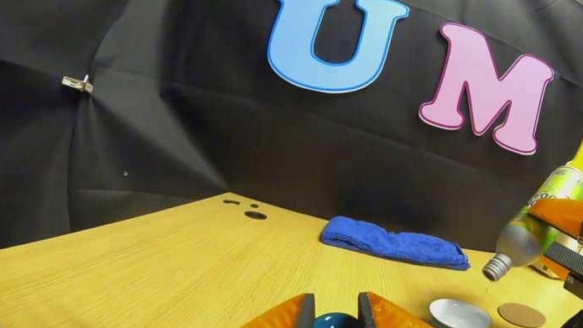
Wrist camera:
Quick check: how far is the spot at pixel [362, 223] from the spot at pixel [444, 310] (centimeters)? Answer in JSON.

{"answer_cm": 47.3}

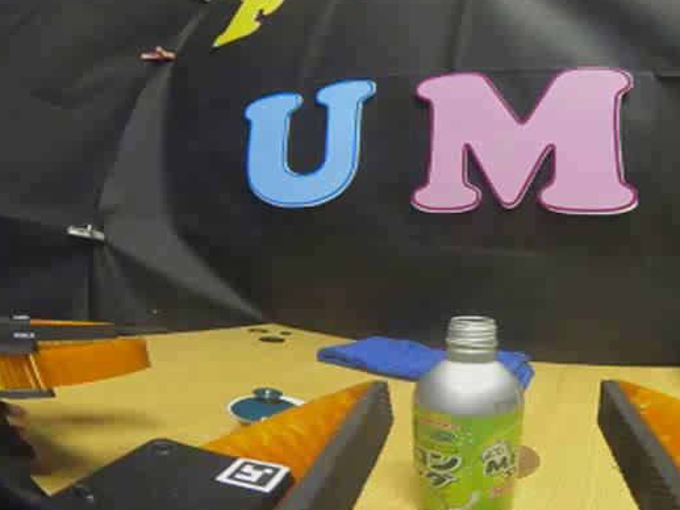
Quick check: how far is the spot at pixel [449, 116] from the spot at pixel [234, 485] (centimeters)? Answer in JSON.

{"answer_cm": 66.9}

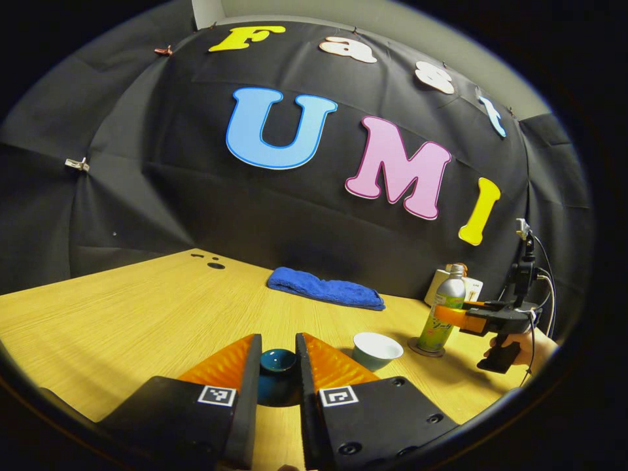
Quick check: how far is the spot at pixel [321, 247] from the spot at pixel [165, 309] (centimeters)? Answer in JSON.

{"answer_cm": 53.3}

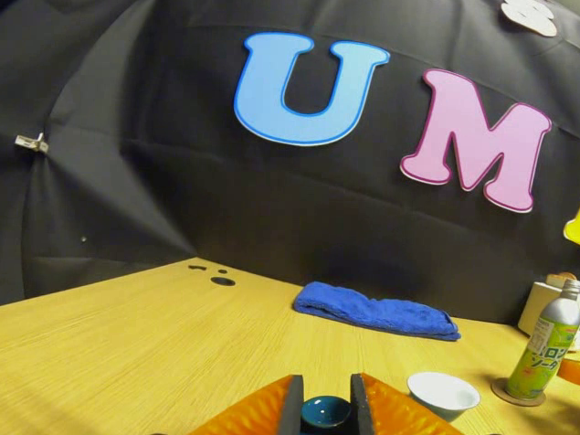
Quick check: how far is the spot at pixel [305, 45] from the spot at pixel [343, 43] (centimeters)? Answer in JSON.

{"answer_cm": 9.3}

